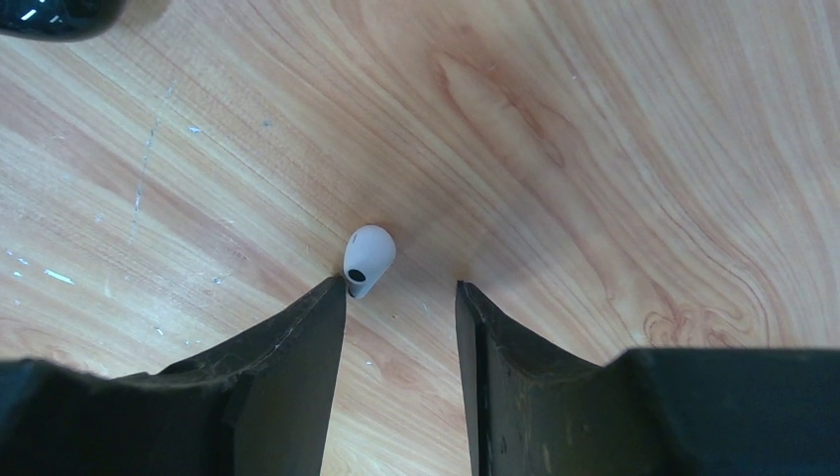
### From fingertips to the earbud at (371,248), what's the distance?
Roughly 2.7 centimeters

